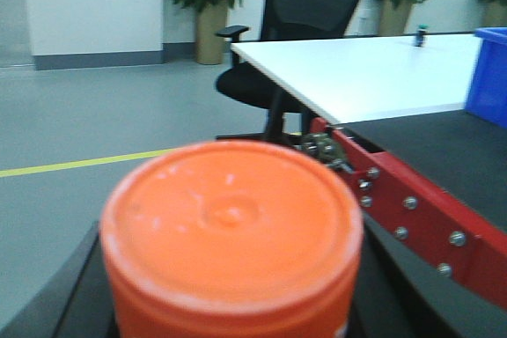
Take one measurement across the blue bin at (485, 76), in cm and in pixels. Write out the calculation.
Real size ≈ 18.9 cm
Endpoints: (485, 28), (485, 120)
Size in pixels = 120 − 28 = 92 px
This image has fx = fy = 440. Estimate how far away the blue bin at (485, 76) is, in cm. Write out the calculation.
Distance = focal length × real size ÷ size in pixels = 440 × 18.9 ÷ 92 = 90.4 cm
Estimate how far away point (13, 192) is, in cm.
206.7
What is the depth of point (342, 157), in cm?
83.4
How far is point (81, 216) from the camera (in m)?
1.924
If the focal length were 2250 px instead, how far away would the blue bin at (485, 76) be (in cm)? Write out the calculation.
Distance = focal length × real size ÷ size in pixels = 2250 × 18.9 ÷ 92 = 462.2 cm
